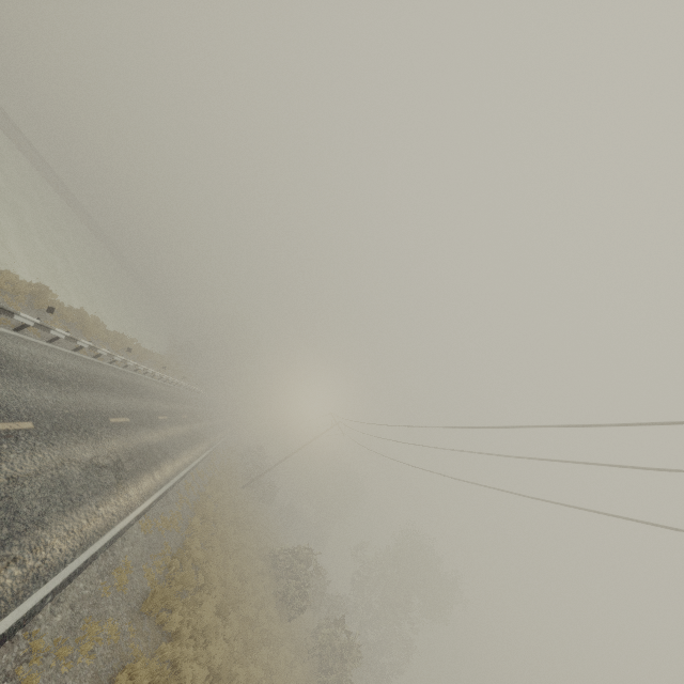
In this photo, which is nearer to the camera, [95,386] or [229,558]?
[95,386]

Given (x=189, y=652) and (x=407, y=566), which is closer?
(x=189, y=652)

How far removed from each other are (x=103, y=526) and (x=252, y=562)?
603 inches

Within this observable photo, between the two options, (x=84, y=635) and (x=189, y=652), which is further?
(x=189, y=652)

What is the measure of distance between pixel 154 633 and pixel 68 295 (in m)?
21.5

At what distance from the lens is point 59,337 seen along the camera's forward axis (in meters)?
13.2

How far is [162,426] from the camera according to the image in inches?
822

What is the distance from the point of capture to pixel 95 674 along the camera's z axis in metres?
6.80

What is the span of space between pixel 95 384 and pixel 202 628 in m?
10.6

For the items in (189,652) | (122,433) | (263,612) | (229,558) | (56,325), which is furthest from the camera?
(229,558)

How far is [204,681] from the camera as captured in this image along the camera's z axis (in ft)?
33.3

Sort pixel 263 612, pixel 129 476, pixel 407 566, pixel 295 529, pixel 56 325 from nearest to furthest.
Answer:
1. pixel 129 476
2. pixel 56 325
3. pixel 263 612
4. pixel 407 566
5. pixel 295 529

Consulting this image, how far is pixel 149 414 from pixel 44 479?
12083mm

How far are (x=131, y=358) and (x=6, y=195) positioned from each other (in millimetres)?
13614

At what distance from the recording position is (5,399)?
879 cm

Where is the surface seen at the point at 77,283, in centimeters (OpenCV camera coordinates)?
(-2048, -451, 2648)

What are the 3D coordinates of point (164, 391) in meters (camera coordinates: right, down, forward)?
(-14.39, 4.02, 27.66)

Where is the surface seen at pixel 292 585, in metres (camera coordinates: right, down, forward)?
(-3.16, 15.46, 21.75)

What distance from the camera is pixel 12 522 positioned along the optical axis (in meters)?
6.80
